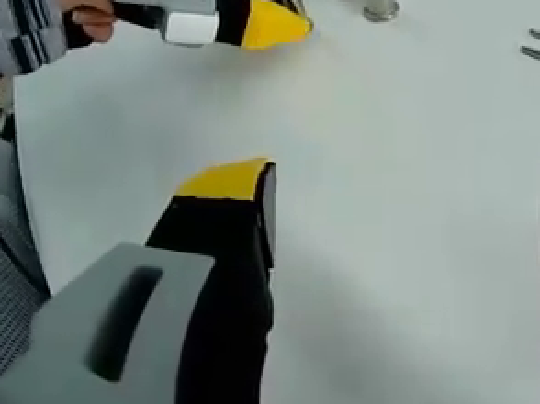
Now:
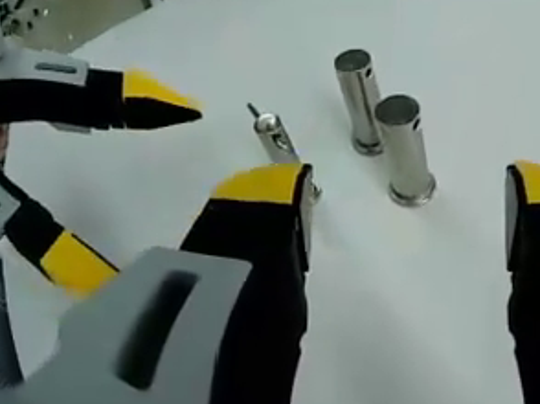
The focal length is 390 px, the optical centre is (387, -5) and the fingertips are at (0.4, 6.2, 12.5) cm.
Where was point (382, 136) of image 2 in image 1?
out of view
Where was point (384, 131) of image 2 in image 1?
out of view
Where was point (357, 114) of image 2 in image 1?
out of view
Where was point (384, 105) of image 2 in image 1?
out of view
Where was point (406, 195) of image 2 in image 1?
[376, 11]
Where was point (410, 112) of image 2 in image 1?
out of view
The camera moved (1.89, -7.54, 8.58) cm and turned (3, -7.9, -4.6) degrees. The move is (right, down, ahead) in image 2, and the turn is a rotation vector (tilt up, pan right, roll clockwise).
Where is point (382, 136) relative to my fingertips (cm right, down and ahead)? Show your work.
In image 1: out of view, so can't triangulate
Depth ≈ 16.1 cm
Right of the camera ≈ -0.2 cm
Down from the camera ≈ 6.1 cm
From the fingertips = (right, down, depth) - fingertips = (-0.2, 6.1, 16.1) - (0.4, 6.2, 12.5) = (-0.6, -0.1, 3.6) cm
Between the fingers? no
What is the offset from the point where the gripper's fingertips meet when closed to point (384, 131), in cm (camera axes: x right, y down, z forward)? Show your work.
In image 1: out of view, so can't triangulate
Depth ≈ 15.7 cm
Right of the camera ≈ -0.1 cm
Down from the camera ≈ 5.7 cm
From the fingertips = (right, down, depth) - fingertips = (-0.1, 5.7, 15.7) - (0.4, 6.2, 12.5) = (-0.5, -0.5, 3.2) cm
Between the fingers? no
